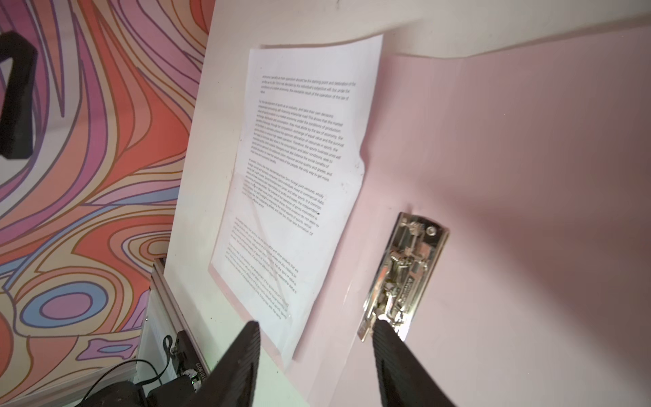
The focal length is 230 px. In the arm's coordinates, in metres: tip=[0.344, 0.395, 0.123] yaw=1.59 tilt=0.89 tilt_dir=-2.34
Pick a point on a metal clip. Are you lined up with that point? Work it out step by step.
Metal clip: pixel (419, 236)
Going straight down, the gripper lands at: (401, 286)
Offset right in the image ≈ 0.015 m
Offset up in the image ≈ 0.036 m
Image right, in the arm's axes = (cos(yaw), sin(yaw)) = (cos(1.59), sin(1.59)) = (-0.019, 1.000)
Image up, in the arm's axes = (-sin(yaw), cos(yaw)) = (-1.000, -0.019)
Move = offset right · image right + offset up · image up = 0.015 · (-0.019, 1.000) + 0.036 · (-1.000, -0.019) = (-0.036, 0.014) m
New position = tip + move = (0.344, 0.395) + (-0.036, 0.014) = (0.308, 0.409) m
Length of the move = √((-0.036)² + 0.014²) = 0.039 m
Lined up (within 0.02 m)? 0.039 ≥ 0.02, so no
